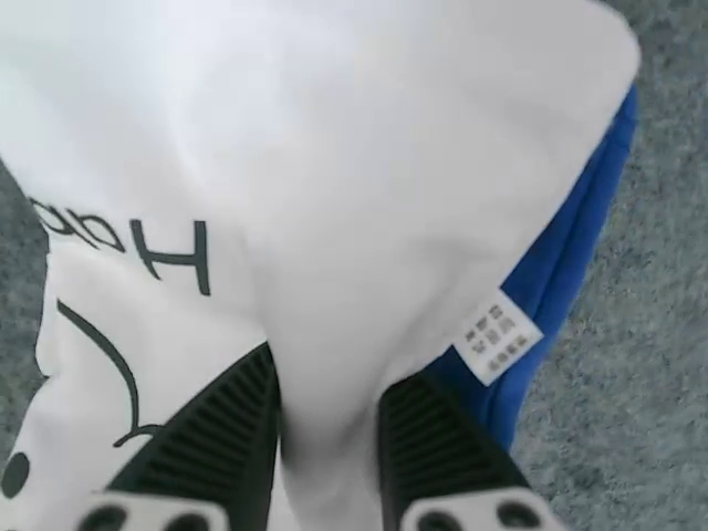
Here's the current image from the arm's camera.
Depth of the point at (568, 433) from the viewer?
A) 43.1 cm
B) 21.4 cm
=> B
camera to the point at (154, 469) distance pls
A) 3.9 cm
B) 8.1 cm
=> B
which one is more distant the point at (563, 414) or the blue shirt at pixel (563, 277)
A) the point at (563, 414)
B) the blue shirt at pixel (563, 277)
=> A
depth from camera for the point at (268, 363)
A) 24.0 cm
B) 16.7 cm
C) 11.6 cm
=> C
Which is further into the scene, the point at (611, 212) or the point at (151, 499)?
A) the point at (151, 499)
B) the point at (611, 212)
=> B
